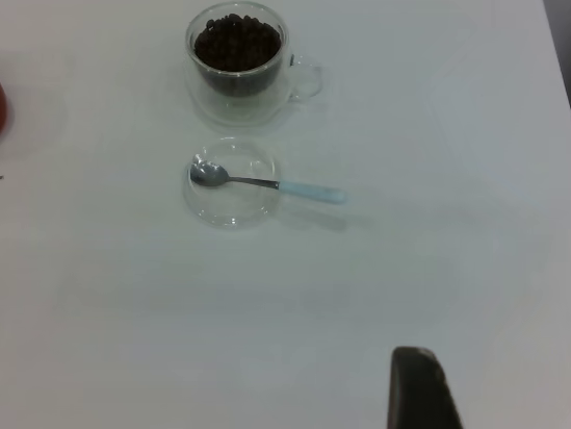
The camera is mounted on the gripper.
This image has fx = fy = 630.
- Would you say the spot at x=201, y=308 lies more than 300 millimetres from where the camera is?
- Yep
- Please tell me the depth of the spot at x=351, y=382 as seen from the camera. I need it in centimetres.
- 46.6 centimetres
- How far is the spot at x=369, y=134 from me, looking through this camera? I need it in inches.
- 22.7 inches
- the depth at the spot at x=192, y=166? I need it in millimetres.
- 552 millimetres
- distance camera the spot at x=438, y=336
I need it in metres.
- 0.484 metres
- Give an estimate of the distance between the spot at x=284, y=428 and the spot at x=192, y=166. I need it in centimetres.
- 23.3 centimetres
